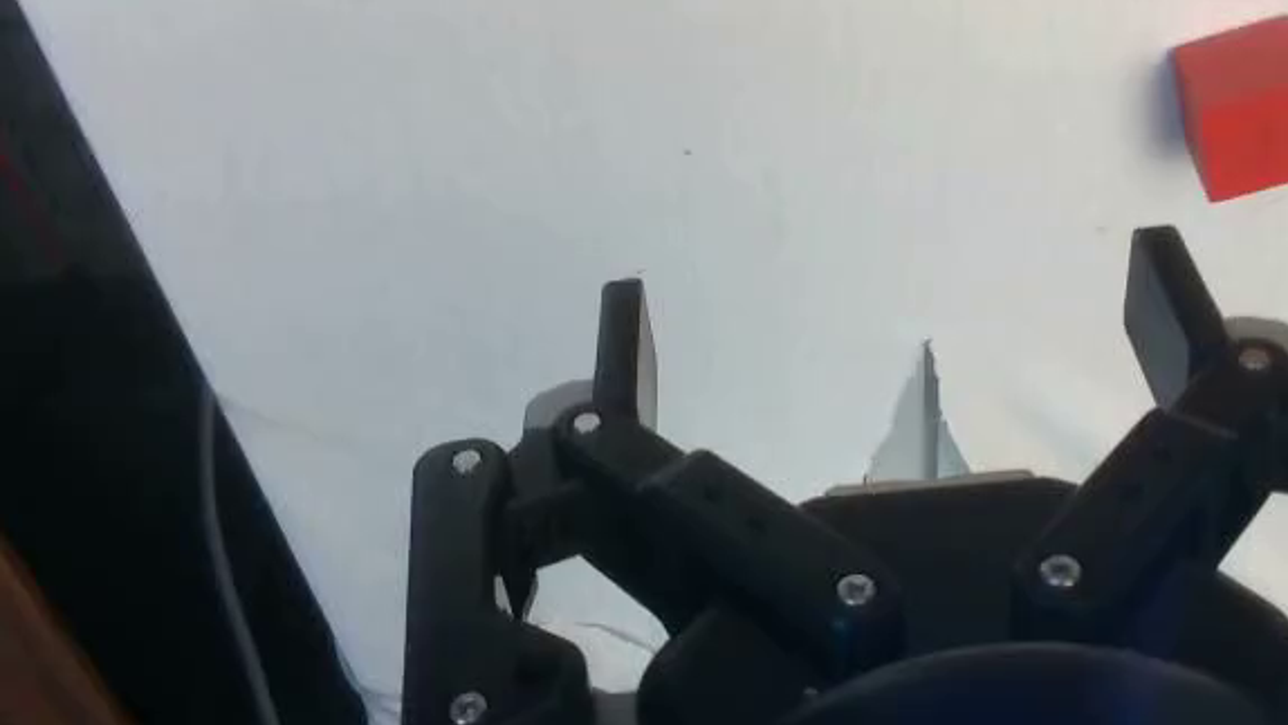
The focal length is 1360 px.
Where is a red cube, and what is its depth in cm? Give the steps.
Pixel: (1253, 108)
Endpoints: (1227, 30), (1270, 186)
Apparent size = sqrt((1270 - 1227)**2 + (186 - 30)**2) = 162 px
Physical size ~ 6.6 cm
Distance = focal length * physical size / apparent size = 1360 * 6.6 / 162 = 55.4 cm
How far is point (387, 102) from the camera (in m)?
0.597
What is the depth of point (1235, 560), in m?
0.822
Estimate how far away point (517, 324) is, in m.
0.690
